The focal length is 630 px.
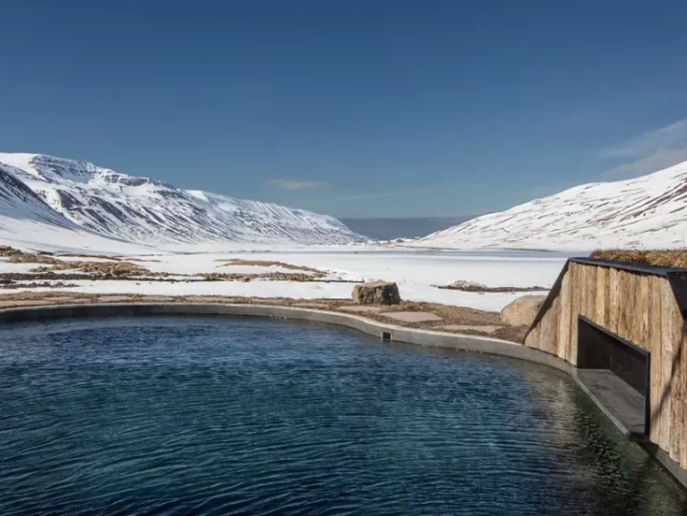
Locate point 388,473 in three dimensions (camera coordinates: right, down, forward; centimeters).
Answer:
(79, 381, 1131)

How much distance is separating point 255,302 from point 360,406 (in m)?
18.4

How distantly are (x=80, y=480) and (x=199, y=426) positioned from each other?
3177 millimetres

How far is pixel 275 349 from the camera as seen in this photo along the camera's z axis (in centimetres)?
2265

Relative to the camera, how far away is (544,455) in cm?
1251

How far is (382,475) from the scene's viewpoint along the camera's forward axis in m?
11.2

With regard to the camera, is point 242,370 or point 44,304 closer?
point 242,370

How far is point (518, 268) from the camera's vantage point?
235ft

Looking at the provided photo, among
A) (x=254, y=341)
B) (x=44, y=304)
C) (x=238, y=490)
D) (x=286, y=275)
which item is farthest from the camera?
(x=286, y=275)

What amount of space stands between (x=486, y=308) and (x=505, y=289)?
13.5 m

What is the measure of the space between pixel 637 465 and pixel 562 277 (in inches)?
335

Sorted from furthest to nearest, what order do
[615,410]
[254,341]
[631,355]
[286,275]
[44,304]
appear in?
1. [286,275]
2. [44,304]
3. [254,341]
4. [631,355]
5. [615,410]

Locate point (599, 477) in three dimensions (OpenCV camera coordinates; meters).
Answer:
(4.52, 3.88, 11.51)

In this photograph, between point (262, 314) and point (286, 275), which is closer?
point (262, 314)

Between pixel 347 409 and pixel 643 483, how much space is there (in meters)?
6.39

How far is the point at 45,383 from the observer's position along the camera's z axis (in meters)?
17.1

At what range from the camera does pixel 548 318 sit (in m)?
21.0

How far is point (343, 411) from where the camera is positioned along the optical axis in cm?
1492

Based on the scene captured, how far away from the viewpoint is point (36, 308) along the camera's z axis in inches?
1150

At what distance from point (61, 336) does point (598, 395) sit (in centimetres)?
1974

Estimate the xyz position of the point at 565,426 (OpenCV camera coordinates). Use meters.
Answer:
(4.94, 3.77, 14.48)

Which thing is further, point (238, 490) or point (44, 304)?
point (44, 304)

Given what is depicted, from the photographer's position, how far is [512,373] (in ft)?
63.6
